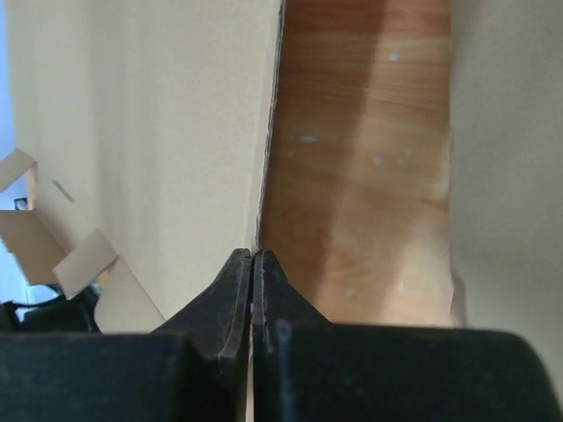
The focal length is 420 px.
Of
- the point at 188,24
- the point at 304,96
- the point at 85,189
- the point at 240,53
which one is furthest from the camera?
the point at 85,189

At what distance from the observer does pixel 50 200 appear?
1.664 ft

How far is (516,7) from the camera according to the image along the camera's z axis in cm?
13.5

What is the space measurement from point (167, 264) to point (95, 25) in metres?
0.209

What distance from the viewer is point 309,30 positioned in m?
0.190

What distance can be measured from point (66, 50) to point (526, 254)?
0.419m

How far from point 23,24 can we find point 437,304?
0.547 meters

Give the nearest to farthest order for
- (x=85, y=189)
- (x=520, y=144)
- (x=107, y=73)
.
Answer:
1. (x=520, y=144)
2. (x=107, y=73)
3. (x=85, y=189)

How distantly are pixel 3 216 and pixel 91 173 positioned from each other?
0.207m

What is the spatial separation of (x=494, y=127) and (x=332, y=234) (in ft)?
0.273

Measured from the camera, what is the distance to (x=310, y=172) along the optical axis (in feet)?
0.670

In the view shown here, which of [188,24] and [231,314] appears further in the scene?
[188,24]

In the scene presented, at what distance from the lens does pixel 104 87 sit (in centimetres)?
34.5

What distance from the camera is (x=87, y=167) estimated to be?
40.0 centimetres

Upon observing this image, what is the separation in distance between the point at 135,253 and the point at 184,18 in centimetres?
19.8

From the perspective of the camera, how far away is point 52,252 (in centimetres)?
47.9

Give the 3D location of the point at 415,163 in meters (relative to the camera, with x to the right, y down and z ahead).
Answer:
(0.051, -0.018, 0.167)

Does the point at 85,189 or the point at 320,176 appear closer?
the point at 320,176

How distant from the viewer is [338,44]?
0.596ft

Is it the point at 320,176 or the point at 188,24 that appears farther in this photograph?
the point at 188,24

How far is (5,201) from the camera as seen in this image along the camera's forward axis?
631mm

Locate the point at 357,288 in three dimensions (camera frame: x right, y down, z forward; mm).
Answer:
(34, 35, 197)

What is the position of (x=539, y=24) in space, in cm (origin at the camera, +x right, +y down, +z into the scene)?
(7.7, -5.6, 13.1)
